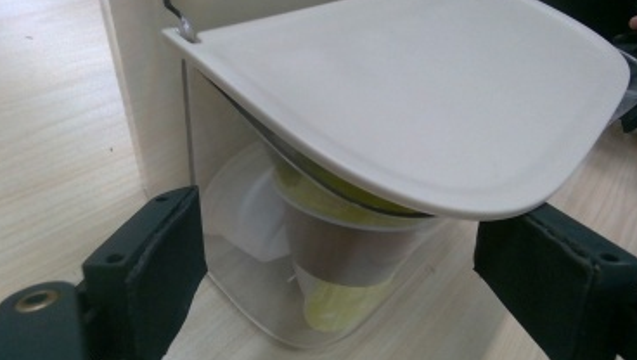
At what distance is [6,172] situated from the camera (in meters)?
0.193

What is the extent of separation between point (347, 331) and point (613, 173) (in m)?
0.284

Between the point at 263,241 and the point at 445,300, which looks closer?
the point at 263,241

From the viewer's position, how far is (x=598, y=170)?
31.8 centimetres

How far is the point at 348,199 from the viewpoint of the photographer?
0.323 feet

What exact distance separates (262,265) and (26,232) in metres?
0.115

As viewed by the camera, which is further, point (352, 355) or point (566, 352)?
point (352, 355)

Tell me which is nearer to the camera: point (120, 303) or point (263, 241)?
point (120, 303)

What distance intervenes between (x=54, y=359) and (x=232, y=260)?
0.134m

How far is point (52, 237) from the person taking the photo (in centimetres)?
17.6

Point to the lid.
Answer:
(421, 89)

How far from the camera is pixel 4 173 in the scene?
193mm

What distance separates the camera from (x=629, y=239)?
270mm

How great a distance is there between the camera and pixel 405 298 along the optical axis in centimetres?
19.8

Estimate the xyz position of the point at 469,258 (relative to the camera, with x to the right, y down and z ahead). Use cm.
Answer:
(8.9, 4.7, 22.5)

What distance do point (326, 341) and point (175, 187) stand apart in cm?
9.6

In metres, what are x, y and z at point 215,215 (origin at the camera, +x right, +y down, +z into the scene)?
(-0.040, 0.014, 0.146)

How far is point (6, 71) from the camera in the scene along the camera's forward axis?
0.797 ft
